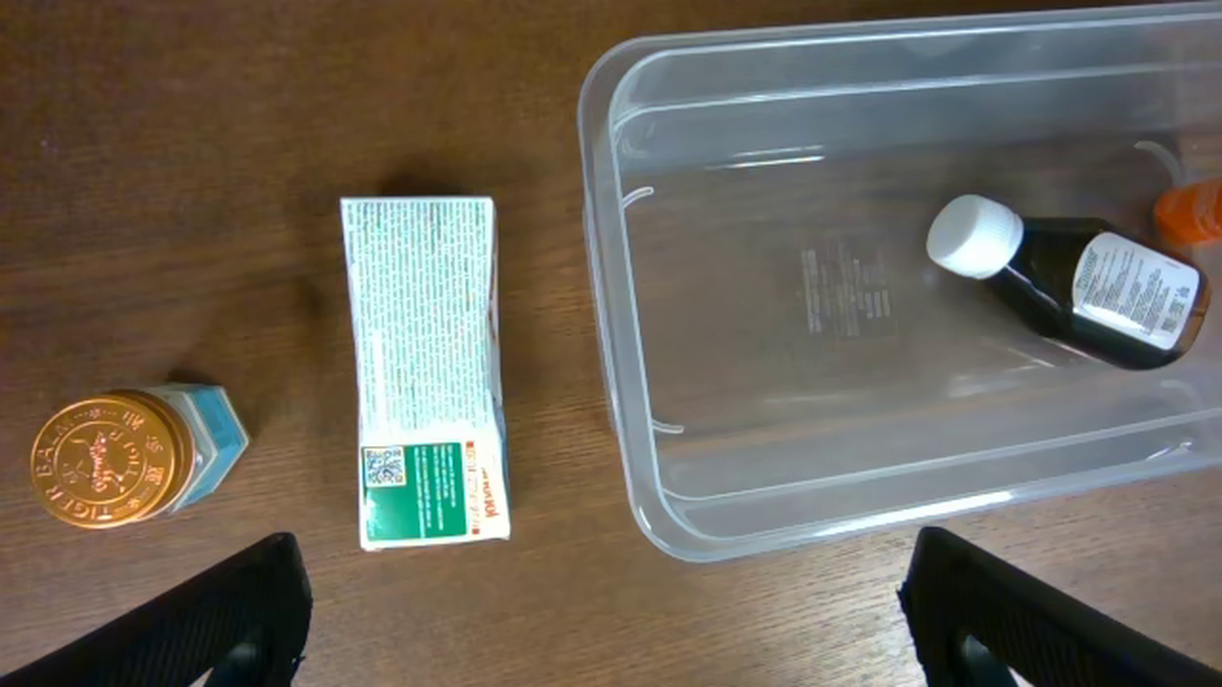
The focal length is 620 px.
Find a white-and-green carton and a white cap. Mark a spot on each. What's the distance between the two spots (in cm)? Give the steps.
White-and-green carton: at (424, 373), depth: about 20.9 cm
White cap: at (976, 237), depth: about 24.3 cm
Difference in the image plane: about 21.3 cm
Depth difference = 24.3 - 20.9 = 3.4 cm
Distance = sqrt(difference in the image plane^2 + depth difference^2) = sqrt(21.3^2 + 3.4^2) = 21.6 cm
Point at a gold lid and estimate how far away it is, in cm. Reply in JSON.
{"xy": [105, 455], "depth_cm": 17.5}
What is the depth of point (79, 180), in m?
0.220
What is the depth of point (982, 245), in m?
0.244
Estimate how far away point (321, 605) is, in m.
0.233
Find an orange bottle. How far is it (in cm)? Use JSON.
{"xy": [1192, 207], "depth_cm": 27.6}
